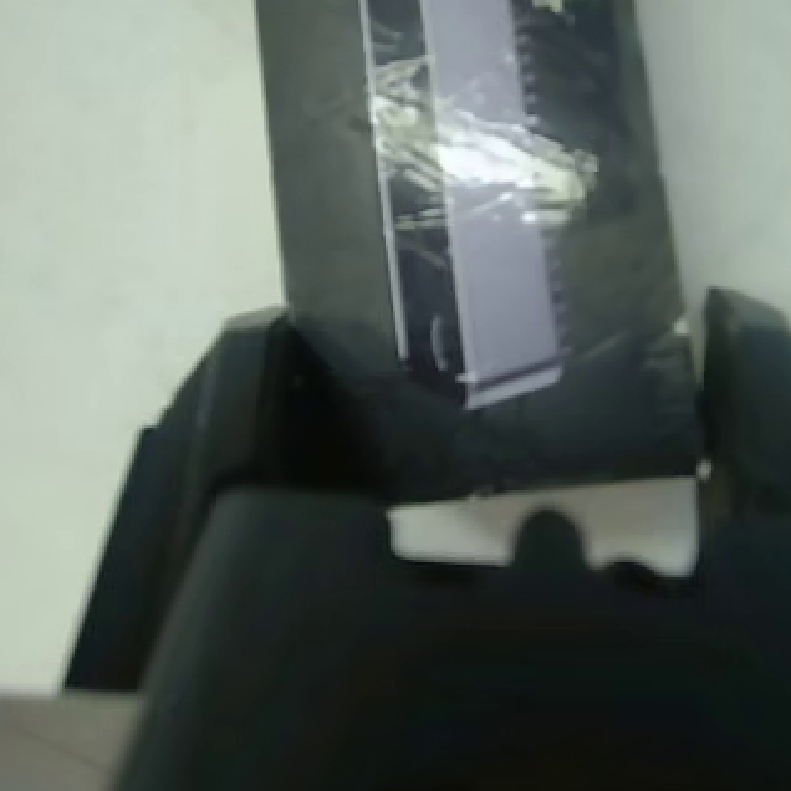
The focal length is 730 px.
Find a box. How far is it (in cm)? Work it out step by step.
Pixel: (471, 207)
Edges: (273, 148), (649, 109)
Apparent size = √((649 - 273)² + (148 - 109)²) = 378 px
True size ≈ 5.2 cm
Depth = focal length · true size / apparent size = 730 · 5.2 / 378 = 10.0 cm
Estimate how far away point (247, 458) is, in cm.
7.3
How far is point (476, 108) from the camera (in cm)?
9.7
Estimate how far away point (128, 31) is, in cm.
14.5
